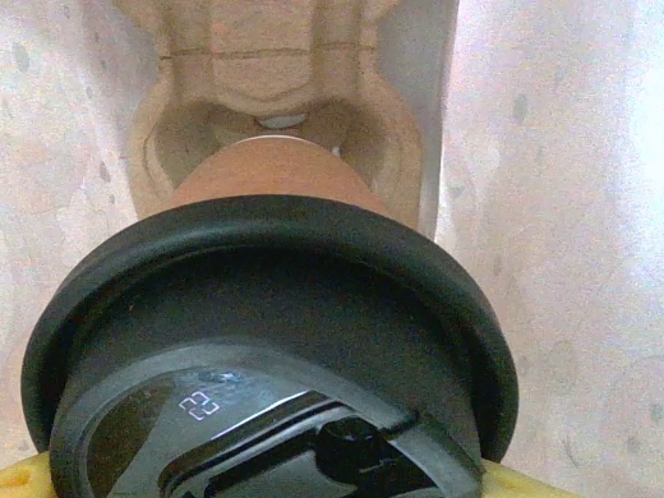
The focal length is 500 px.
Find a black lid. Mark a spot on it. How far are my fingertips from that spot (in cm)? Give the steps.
Where the fingertips would meet: pixel (265, 485), depth ≈ 9.4 cm
Black lid: pixel (270, 392), depth ≈ 7.3 cm
Forward = object depth - fingertip depth = 7.3 - 9.4 = -2.1 cm
Right of the fingertips ≈ 0.0 cm
Down from the fingertips ≈ -2.1 cm
Distance = √(forward² + right² + down²) = √((-2.1)² + 0.0² + (-2.1)²) = 3.0 cm
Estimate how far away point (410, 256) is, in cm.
7.7
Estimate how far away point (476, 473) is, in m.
0.076
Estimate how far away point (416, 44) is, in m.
0.185
